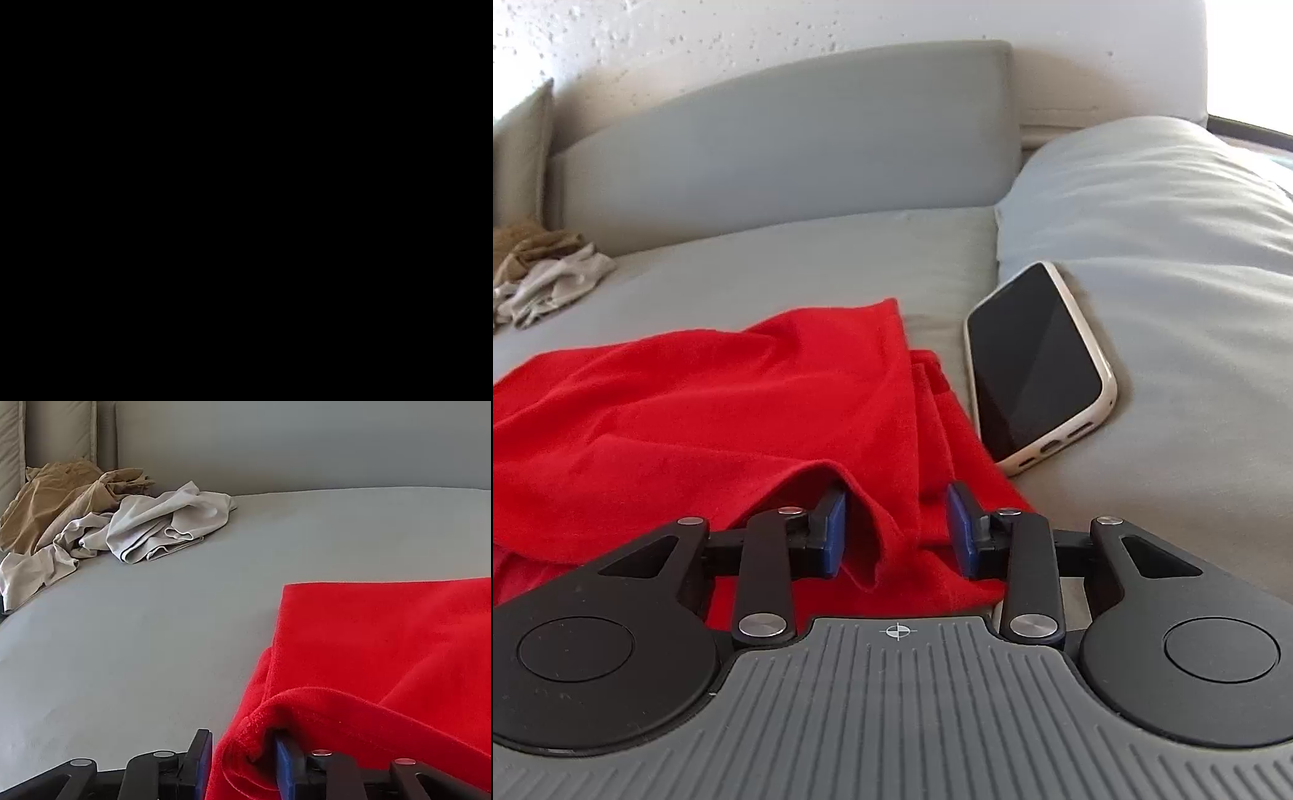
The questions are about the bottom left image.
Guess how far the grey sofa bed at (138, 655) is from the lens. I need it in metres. 0.299 m
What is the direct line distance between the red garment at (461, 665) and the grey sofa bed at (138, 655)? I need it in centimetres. 23.6 cm
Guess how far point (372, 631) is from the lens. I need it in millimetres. 225 mm
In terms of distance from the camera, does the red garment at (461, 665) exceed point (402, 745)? Yes
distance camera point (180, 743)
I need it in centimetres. 20.9 cm
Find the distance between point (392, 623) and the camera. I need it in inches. 9.0 in
